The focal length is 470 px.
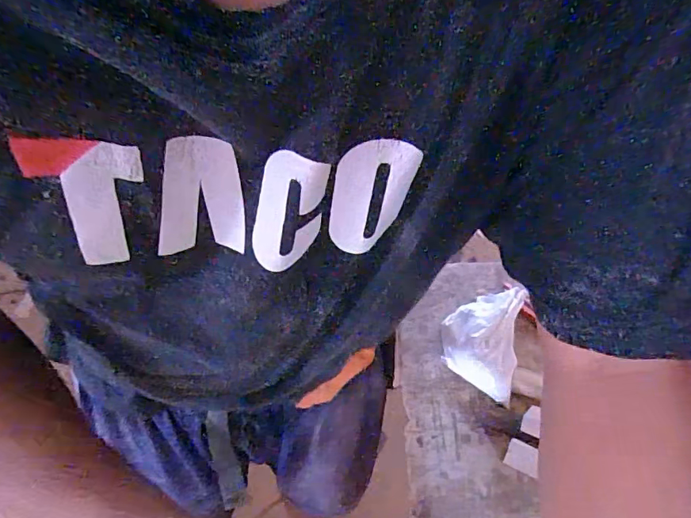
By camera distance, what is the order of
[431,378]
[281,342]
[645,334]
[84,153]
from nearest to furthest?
1. [84,153]
2. [645,334]
3. [281,342]
4. [431,378]

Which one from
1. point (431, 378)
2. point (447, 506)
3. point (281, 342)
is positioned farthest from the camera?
point (431, 378)

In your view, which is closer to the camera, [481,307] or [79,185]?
[79,185]

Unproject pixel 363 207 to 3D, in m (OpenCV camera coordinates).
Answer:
(0.009, -0.025, 0.231)

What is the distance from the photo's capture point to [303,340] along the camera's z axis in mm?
317

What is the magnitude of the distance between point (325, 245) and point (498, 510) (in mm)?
351

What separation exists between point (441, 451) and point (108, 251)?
0.388 meters

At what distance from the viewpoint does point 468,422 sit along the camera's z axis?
50.3cm

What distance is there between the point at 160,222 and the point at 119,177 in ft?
0.101

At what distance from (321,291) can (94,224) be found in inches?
4.72

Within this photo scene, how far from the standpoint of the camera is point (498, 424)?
1.639 feet

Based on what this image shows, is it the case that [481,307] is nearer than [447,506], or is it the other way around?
[447,506]

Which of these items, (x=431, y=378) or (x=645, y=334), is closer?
(x=645, y=334)

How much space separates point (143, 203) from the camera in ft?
0.712

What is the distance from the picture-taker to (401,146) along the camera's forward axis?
20.9 centimetres

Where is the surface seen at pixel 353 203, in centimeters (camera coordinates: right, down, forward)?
(0.4, -2.7, 23.0)

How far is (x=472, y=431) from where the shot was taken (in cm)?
49.5

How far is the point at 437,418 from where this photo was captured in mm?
508

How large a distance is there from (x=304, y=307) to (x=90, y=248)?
0.117 metres

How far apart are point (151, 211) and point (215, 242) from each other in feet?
0.136

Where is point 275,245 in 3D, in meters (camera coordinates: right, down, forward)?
(-0.034, -0.007, 0.233)

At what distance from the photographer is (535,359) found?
0.563 meters

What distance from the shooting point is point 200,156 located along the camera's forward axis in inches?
8.38
